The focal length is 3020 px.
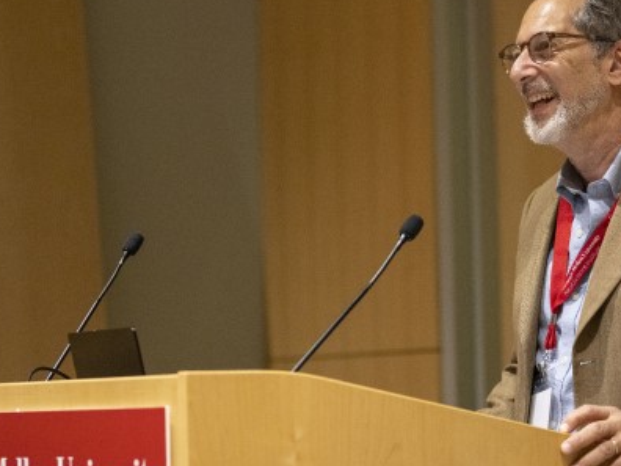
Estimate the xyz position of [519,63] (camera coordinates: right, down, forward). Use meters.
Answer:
(0.39, -0.32, 5.64)

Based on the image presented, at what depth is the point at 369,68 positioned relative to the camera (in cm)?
1072

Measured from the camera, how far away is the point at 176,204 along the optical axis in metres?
10.9

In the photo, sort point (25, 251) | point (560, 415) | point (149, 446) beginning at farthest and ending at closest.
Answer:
point (25, 251) > point (560, 415) > point (149, 446)

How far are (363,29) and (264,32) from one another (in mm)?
730

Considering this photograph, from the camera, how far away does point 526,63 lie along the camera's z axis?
5612 mm

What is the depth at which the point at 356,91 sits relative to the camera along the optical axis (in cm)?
1079

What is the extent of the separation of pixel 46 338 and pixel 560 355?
4743 millimetres

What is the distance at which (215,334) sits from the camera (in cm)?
1101

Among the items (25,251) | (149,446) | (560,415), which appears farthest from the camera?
(25,251)

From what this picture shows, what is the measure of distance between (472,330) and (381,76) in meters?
0.98

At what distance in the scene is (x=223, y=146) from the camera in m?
11.2

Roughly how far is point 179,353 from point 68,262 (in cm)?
96

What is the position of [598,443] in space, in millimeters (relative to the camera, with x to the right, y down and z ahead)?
(396, 289, 4150)

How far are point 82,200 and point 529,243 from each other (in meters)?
4.36

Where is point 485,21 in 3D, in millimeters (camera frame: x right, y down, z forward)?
(603, -730, 10400)

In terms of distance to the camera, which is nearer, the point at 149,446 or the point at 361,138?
the point at 149,446

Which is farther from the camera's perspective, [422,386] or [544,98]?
[422,386]

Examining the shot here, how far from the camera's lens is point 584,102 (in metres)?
5.48

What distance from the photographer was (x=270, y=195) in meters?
11.3

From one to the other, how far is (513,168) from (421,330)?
2.09 feet

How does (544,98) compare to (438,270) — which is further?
(438,270)

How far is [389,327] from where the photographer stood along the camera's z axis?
414 inches
